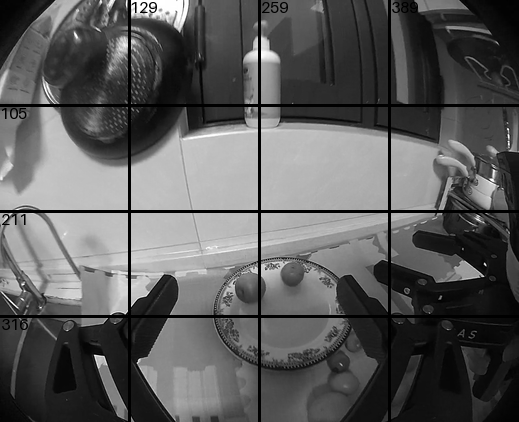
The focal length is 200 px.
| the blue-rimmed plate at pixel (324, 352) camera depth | 210 mm |
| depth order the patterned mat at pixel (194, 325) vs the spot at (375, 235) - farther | The spot at (375, 235) |
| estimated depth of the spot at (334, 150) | 318 mm |
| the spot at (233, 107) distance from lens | 309 mm |
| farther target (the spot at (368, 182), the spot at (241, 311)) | The spot at (368, 182) |
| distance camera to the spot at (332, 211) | 384 mm |
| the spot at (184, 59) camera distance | 190 mm |
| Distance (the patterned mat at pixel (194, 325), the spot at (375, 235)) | 430 mm |
